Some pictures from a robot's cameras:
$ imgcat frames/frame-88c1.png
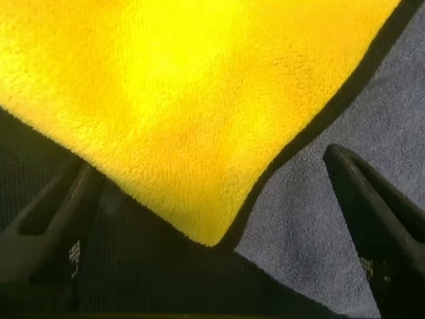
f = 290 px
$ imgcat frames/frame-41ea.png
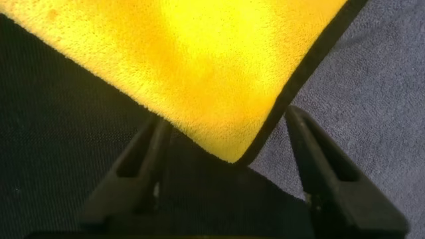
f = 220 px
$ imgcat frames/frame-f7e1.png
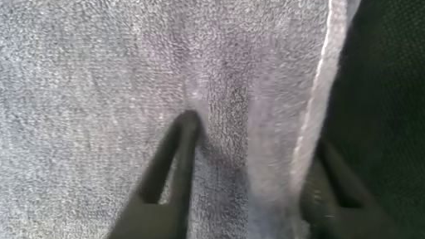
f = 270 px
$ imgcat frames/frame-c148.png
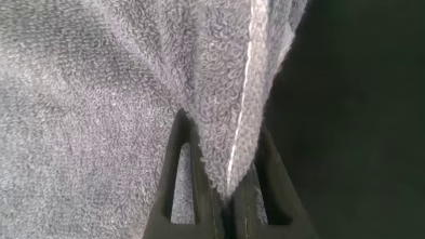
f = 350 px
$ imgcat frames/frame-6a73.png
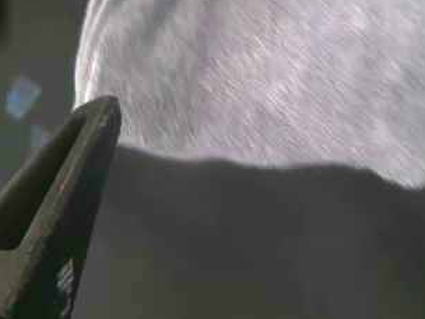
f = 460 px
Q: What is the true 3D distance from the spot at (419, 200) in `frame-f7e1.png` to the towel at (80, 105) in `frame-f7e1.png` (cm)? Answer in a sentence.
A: distance from the spot at (419, 200) in `frame-f7e1.png` to the towel at (80, 105) in `frame-f7e1.png` is roughly 16.4 cm
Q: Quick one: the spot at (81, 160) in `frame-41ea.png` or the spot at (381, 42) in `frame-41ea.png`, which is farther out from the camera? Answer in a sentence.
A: Of the spot at (381, 42) in `frame-41ea.png` and the spot at (81, 160) in `frame-41ea.png`, the one sitting further away is the spot at (381, 42) in `frame-41ea.png`.
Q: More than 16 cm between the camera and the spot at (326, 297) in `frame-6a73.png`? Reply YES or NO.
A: YES
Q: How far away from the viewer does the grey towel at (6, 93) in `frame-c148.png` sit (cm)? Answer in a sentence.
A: The distance between the camera and the grey towel at (6, 93) in `frame-c148.png` comes out to 14.9 cm.
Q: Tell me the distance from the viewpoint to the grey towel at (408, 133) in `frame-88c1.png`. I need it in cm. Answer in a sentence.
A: Along the camera's viewing axis, the grey towel at (408, 133) in `frame-88c1.png` is 17.9 cm out.
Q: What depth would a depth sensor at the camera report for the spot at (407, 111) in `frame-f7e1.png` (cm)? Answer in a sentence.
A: The distance between the camera and the spot at (407, 111) in `frame-f7e1.png` comes out to 11.1 cm.
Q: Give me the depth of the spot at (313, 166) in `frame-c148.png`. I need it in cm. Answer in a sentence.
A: The distance from the camera to the spot at (313, 166) in `frame-c148.png` is 17.5 cm.
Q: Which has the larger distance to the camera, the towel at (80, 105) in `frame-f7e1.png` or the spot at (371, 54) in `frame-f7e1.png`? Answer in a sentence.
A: Looking at the towel at (80, 105) in `frame-f7e1.png` and the spot at (371, 54) in `frame-f7e1.png`, the one further back is the towel at (80, 105) in `frame-f7e1.png`.
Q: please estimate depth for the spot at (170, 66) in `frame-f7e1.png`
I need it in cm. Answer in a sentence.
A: From the lens, the spot at (170, 66) in `frame-f7e1.png` is about 12.4 cm away.
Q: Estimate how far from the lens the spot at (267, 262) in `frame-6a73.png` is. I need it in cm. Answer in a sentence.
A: The estimated depth of the spot at (267, 262) in `frame-6a73.png` from the camera is 26.6 cm.
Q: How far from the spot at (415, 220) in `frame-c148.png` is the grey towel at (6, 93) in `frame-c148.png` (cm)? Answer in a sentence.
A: The grey towel at (6, 93) in `frame-c148.png` and the spot at (415, 220) in `frame-c148.png` are 20.6 cm apart.
